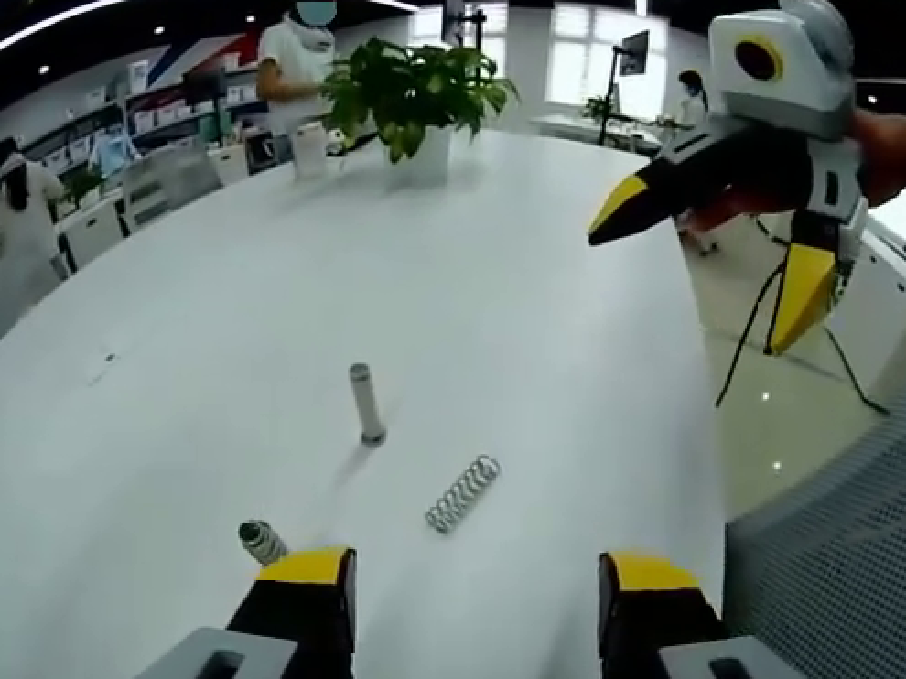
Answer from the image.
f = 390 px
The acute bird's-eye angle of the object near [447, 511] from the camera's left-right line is 50°.
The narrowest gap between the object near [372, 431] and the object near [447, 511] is 5.7 centimetres.
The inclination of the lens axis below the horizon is 37°.
